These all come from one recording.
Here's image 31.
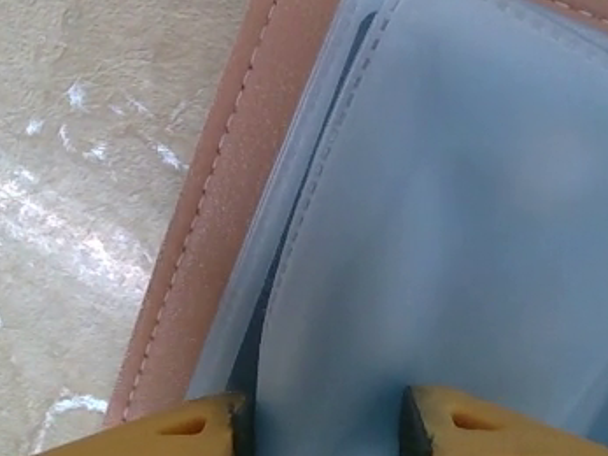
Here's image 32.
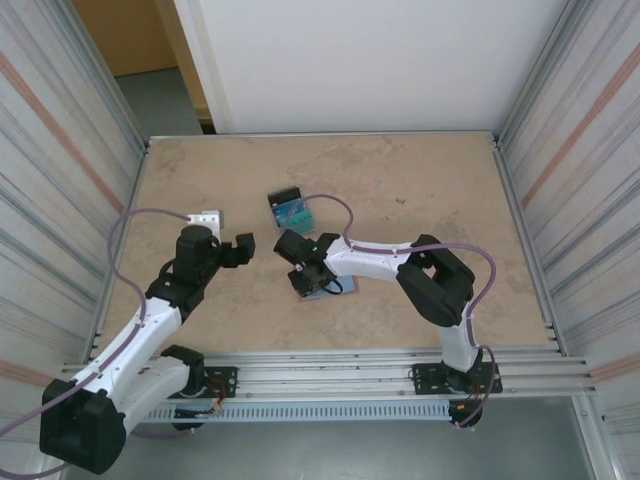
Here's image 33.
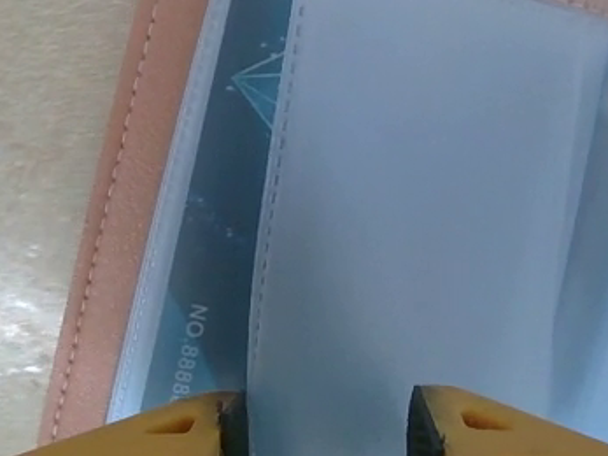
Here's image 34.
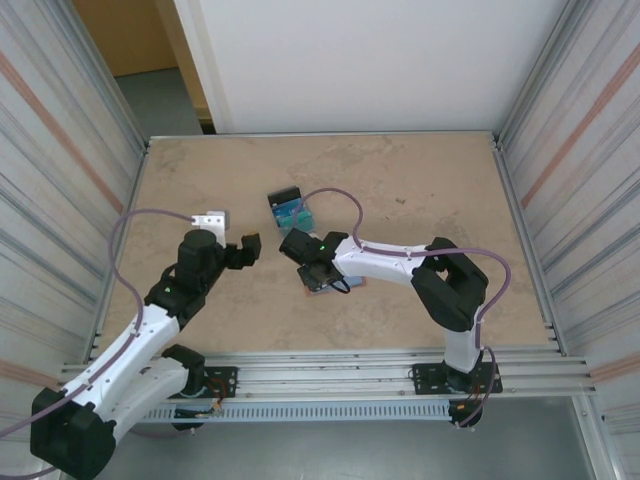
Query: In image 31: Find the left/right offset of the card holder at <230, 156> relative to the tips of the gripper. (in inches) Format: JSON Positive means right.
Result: {"right_in": -0.6}
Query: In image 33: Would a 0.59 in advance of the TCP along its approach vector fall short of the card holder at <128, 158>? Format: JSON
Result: {"value": true}
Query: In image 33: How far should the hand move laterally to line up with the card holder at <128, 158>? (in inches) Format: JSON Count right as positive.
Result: {"right_in": -1.4}
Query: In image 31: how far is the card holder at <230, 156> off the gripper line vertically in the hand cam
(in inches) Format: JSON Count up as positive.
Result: {"up_in": 1.2}
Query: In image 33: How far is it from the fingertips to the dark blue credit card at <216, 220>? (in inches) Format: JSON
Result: {"value_in": 1.5}
